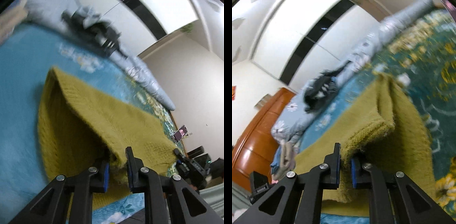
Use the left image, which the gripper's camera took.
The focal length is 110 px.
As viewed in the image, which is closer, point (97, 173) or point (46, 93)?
point (97, 173)

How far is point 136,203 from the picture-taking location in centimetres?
19.0

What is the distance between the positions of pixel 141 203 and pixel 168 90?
2619 mm

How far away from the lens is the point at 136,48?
68.43 inches

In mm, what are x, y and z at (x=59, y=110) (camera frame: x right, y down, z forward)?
(-89, -3, 165)

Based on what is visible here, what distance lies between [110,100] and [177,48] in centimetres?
347.8

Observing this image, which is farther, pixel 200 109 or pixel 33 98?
pixel 200 109

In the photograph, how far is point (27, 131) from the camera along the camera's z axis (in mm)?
128

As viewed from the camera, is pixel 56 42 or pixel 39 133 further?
pixel 56 42

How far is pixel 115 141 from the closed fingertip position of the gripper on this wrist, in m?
0.021

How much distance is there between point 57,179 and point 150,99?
2.514 feet

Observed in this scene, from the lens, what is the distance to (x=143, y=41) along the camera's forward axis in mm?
1600

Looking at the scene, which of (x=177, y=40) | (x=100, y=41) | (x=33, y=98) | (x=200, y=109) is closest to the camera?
(x=33, y=98)

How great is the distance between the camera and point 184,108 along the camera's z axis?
1919 mm

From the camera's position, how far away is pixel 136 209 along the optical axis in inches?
6.91

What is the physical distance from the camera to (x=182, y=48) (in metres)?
2.224

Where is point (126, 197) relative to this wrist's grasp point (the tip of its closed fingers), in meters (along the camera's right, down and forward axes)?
(0.026, 0.153, 0.058)

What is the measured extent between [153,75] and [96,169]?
3181 millimetres

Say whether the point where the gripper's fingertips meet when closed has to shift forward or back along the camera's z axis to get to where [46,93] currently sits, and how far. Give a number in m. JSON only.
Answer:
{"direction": "forward", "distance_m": 0.038}

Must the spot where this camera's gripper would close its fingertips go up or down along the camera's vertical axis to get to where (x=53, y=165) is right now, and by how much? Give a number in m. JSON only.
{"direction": "down", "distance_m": 0.030}

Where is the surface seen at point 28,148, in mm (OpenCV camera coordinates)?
(-129, 51, 117)

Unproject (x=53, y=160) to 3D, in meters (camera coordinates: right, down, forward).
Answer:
(-0.088, 0.070, 0.126)

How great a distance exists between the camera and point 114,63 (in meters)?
0.570

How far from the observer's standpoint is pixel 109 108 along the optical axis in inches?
10.29

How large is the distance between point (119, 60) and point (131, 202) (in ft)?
2.165

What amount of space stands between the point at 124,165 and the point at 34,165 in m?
0.132

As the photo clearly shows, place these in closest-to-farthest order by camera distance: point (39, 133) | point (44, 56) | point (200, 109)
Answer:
1. point (39, 133)
2. point (44, 56)
3. point (200, 109)
